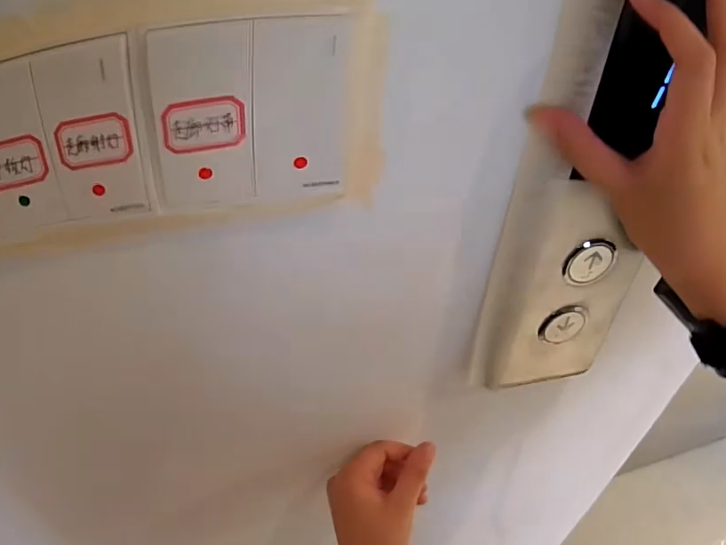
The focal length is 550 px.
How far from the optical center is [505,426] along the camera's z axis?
17.30 inches

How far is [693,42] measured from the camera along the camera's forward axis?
171 millimetres

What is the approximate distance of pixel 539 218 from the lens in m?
0.272

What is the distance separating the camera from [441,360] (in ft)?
1.160

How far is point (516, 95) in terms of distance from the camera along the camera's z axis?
0.231 metres

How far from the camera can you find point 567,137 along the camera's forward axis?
230 mm

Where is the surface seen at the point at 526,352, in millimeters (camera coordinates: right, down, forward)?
(109, 53, 349)

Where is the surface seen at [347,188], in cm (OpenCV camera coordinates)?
(-0.7, -3.7, 24.1)

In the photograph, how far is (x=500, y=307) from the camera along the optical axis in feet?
1.040

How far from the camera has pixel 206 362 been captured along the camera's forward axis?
32.5 centimetres

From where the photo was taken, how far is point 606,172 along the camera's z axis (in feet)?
0.729

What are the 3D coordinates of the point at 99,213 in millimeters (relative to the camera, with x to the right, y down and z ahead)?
(-118, -28, 220)

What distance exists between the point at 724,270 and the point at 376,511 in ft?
0.908
